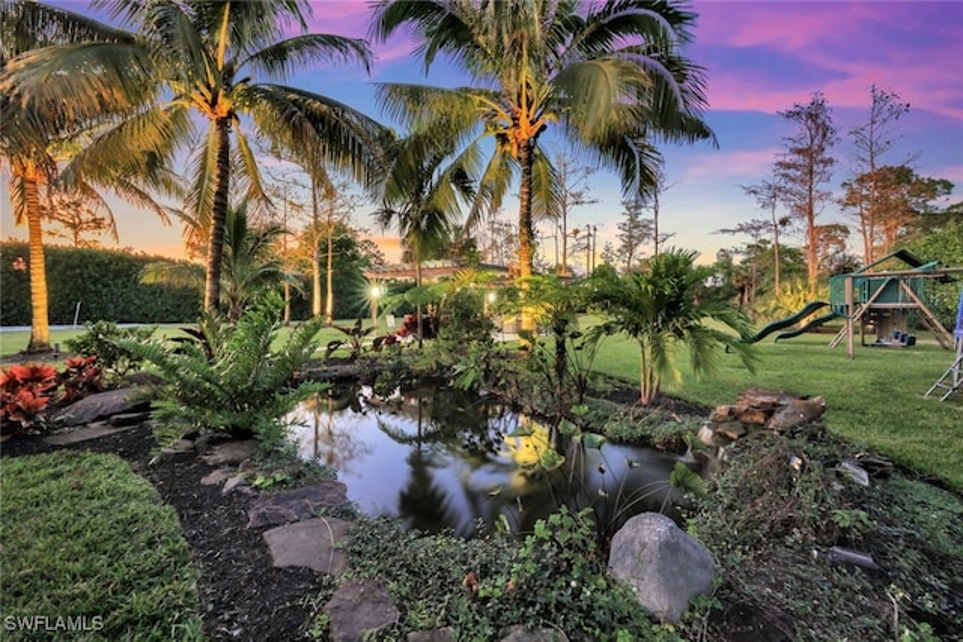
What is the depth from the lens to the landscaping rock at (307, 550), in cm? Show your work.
Edges: (263, 535), (345, 547)
True size across the line of sight ~ 37.4 cm
Size in pixels = sqrt((345 - 263)**2 + (547 - 535)**2) = 83 px
Focal length ~ 420 px
Distance from the camera = focal length * true size / size in pixels = 420 * 37.4 / 83 = 189.3 cm
